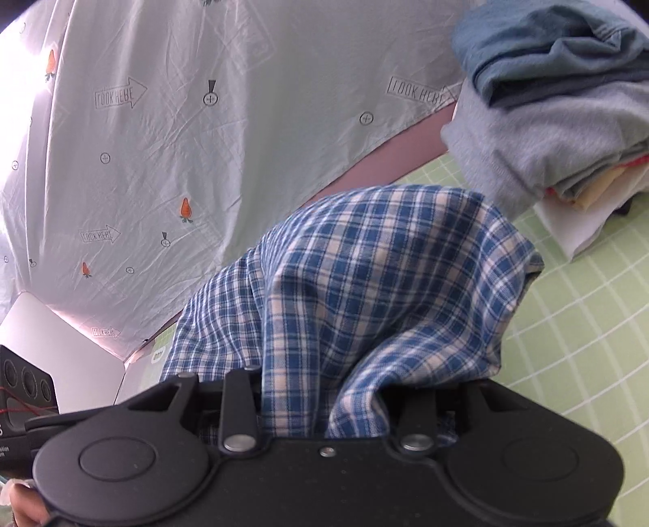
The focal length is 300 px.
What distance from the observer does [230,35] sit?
1.160 ft

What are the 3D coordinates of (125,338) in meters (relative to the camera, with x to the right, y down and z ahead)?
(-0.779, 0.217, 0.954)

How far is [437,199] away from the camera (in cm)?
8.9

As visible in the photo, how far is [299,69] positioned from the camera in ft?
1.419

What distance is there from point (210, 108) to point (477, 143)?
0.451 meters

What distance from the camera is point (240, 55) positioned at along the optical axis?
1.258 feet

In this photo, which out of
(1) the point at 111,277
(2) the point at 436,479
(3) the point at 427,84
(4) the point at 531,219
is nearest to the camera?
(2) the point at 436,479

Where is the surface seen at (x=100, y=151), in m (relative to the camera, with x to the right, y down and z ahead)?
(-0.492, -0.279, 0.469)

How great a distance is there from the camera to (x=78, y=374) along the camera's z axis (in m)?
0.809

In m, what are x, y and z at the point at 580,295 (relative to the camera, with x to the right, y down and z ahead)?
(0.260, 0.015, 0.235)

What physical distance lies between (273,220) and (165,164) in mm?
275

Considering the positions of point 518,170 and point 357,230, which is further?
point 518,170

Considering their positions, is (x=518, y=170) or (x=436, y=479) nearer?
(x=436, y=479)

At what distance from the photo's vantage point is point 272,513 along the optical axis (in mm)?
38

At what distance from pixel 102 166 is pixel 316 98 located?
48.4 centimetres

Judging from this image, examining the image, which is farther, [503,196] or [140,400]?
[503,196]

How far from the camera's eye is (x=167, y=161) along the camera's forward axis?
0.522 meters

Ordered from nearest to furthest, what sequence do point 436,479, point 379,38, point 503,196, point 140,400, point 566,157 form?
point 436,479 < point 140,400 < point 566,157 < point 503,196 < point 379,38

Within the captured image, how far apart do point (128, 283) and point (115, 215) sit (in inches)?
10.32

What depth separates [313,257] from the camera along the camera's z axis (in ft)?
0.306

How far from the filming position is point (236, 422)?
2.52 inches

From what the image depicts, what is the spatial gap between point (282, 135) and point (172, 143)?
222 mm

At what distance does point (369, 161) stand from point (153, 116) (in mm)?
443
